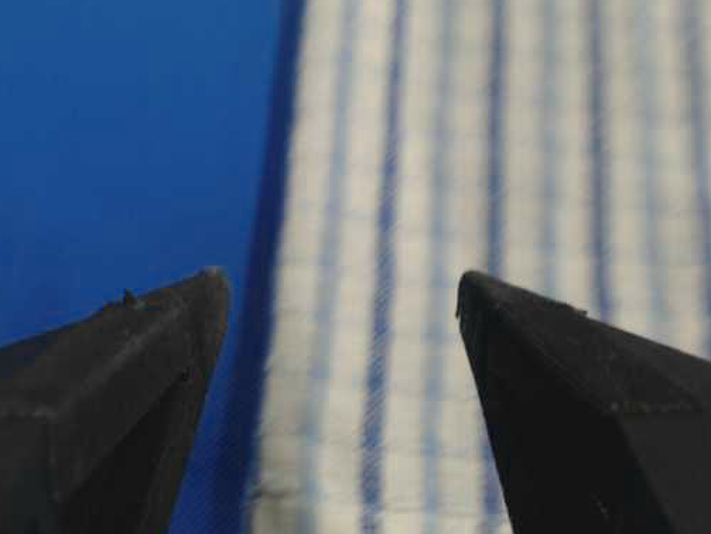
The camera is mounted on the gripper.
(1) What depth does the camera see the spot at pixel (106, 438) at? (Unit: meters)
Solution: approximately 0.105 m
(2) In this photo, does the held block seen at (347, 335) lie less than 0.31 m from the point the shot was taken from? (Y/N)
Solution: I don't see any held block in this image.
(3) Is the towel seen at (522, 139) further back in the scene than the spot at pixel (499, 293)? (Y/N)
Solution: Y
